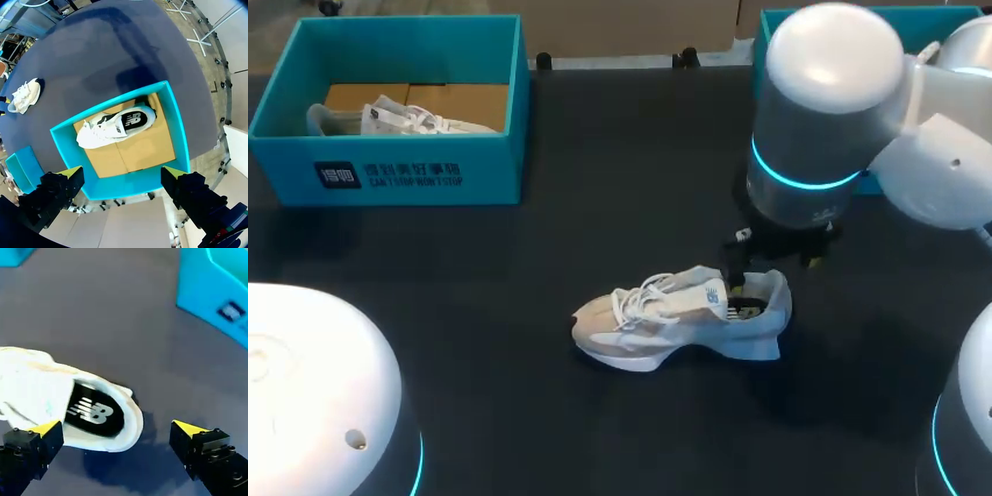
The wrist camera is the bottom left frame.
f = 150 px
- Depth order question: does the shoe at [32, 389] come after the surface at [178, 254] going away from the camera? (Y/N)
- N
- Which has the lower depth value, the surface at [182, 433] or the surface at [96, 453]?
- The surface at [182, 433]
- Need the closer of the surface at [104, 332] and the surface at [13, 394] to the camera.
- The surface at [13, 394]
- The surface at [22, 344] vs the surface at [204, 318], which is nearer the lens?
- The surface at [22, 344]
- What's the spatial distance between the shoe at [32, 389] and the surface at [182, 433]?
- 5.8 inches
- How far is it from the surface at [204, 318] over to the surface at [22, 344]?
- 15.1 inches
